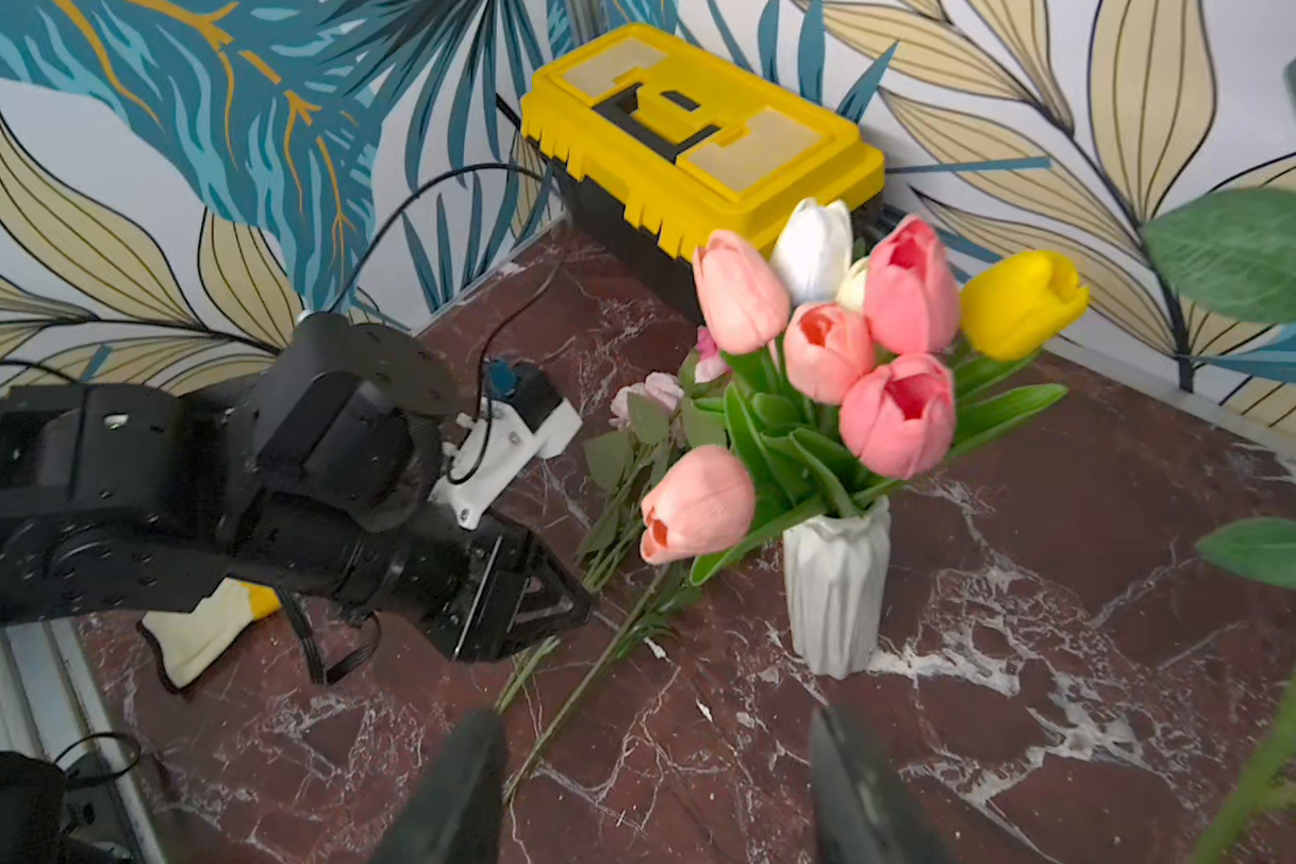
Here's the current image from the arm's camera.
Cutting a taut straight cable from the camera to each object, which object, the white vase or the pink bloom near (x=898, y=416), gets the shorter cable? the pink bloom
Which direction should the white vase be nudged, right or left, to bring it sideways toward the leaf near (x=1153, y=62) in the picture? right
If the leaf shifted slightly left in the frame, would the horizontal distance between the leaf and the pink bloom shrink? yes
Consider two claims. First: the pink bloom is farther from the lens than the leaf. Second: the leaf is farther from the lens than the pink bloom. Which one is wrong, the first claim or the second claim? the first claim
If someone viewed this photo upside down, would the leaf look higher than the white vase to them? no
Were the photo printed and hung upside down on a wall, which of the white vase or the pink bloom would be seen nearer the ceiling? the white vase
